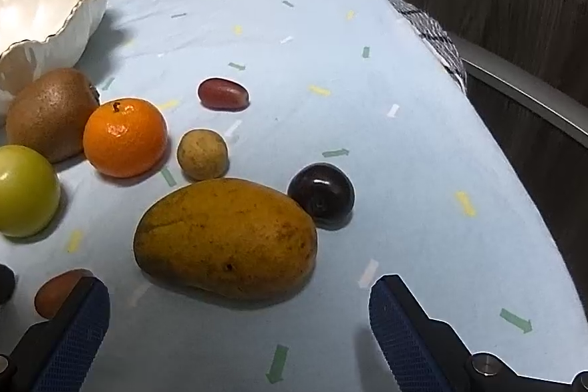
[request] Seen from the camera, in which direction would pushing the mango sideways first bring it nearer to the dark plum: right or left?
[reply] Right
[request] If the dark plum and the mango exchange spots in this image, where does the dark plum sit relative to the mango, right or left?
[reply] Left
